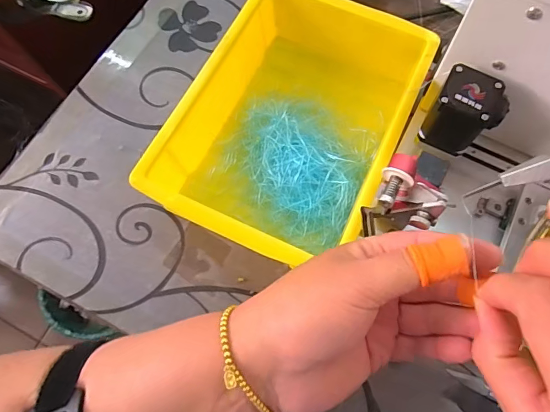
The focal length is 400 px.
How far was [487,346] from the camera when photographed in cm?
17.7

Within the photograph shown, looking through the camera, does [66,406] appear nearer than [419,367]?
Yes

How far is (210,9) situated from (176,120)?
209mm

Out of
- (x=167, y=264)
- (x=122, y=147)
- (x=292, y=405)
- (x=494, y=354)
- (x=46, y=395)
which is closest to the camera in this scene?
(x=494, y=354)

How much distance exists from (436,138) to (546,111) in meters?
0.088

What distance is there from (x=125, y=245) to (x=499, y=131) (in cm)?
35.0

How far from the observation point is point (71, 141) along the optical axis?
42.0 cm

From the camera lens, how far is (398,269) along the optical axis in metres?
0.191

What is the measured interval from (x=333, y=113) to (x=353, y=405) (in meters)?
0.262

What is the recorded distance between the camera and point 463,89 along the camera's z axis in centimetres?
28.3

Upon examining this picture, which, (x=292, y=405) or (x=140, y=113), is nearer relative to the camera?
(x=292, y=405)

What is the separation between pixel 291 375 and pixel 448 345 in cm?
9.2

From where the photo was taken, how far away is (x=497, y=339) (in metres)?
0.174

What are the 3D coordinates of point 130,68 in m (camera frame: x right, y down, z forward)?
(-0.154, -0.149, 0.437)

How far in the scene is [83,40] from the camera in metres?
0.551

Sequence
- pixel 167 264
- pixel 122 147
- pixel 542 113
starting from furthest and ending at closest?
1. pixel 122 147
2. pixel 167 264
3. pixel 542 113

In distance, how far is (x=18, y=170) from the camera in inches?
16.07

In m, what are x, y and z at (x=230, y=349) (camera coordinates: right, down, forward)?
(-0.021, 0.069, 0.203)

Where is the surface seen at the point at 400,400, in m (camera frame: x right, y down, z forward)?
(0.101, 0.155, 0.324)

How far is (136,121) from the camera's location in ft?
1.379

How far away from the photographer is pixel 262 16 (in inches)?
15.03

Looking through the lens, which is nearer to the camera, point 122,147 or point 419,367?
point 419,367

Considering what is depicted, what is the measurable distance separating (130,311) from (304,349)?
0.219 metres
